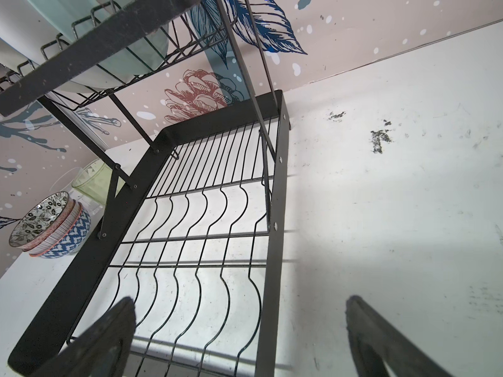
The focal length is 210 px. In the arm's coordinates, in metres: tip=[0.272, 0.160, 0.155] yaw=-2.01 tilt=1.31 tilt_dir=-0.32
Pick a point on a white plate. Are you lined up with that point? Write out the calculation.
White plate: at (10, 17)
Where the gripper would land if lowered straight down: (306, 362)
Offset right in the image ≈ -0.133 m
Offset up in the image ≈ 0.176 m
Image right, in the arm's axes = (cos(yaw), sin(yaw)) = (cos(-2.01), sin(-2.01)) = (-0.425, -0.905)
Image up, in the arm's axes = (-sin(yaw), cos(yaw)) = (0.905, -0.425)
Move = offset right × image right + offset up × image up = -0.133 × (-0.425, -0.905) + 0.176 × (0.905, -0.425) = (0.216, 0.046) m
New position = tip + move = (0.272, 0.160) + (0.216, 0.046) = (0.488, 0.206) m
Length of the move = √(0.216² + 0.046²) = 0.221 m
Lined up (within 0.02 m)? 0.221 ≥ 0.02, so no
